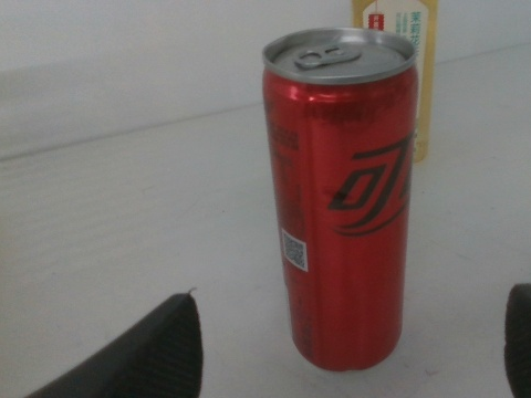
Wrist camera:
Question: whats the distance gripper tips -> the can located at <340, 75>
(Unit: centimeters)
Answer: 7.7 centimeters.

